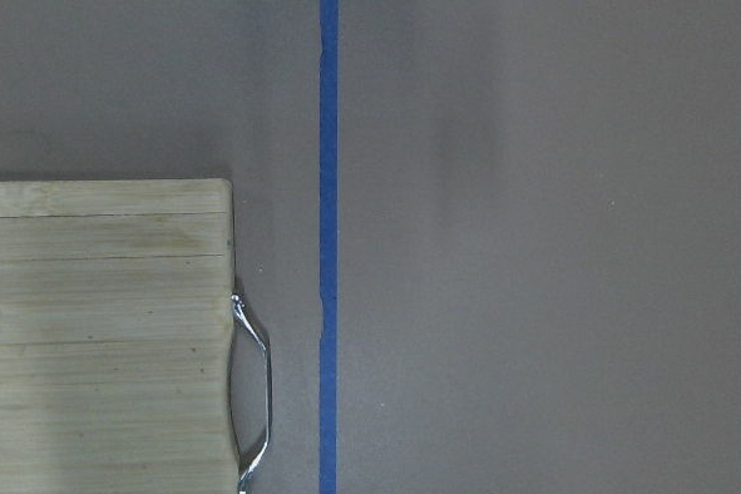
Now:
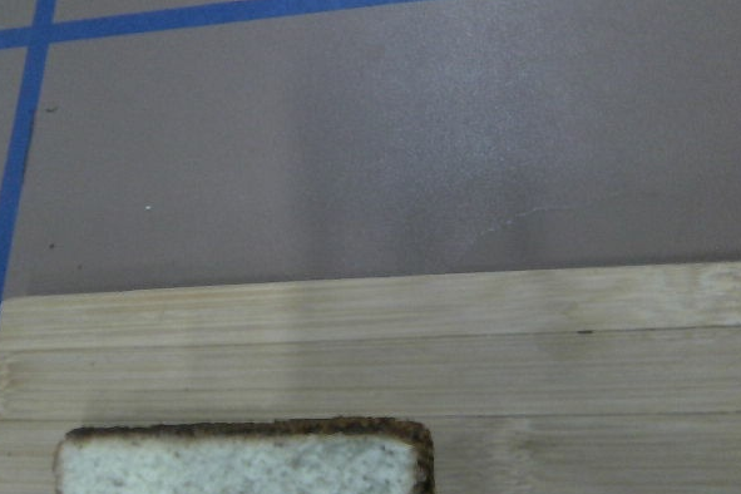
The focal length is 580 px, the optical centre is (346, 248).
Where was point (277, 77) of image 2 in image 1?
out of view
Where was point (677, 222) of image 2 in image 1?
[45, 150]
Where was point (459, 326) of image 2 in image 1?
out of view
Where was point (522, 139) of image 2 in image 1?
out of view
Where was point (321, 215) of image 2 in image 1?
out of view
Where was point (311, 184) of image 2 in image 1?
out of view
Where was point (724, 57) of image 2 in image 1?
[85, 41]
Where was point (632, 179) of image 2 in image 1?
[22, 121]
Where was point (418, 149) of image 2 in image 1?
out of view
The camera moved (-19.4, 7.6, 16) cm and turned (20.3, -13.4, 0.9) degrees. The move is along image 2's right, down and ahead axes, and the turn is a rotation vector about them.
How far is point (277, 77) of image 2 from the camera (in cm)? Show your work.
Same point in image 1: out of view, so can't triangulate
Depth by eye ~ 23.1 cm
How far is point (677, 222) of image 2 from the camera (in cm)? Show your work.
Same point in image 1: (45, 150)
Lens distortion: small
Corrected for the turn = (45, 150) rotated by (-20.3, 13.4, -0.9) degrees = (201, 362)
Disparity in x = 201 - 677 = -476 px
Pixels from centre = 201 - 346 = -145 px
Depth = (focal length * move right - pixels from centre * move ahead) / disparity = (580 * (-19.4) - (-145) * 16) / (-476) = (-11252 - (-2320)) / (-476) = -8932 / (-476) = 18.8 cm
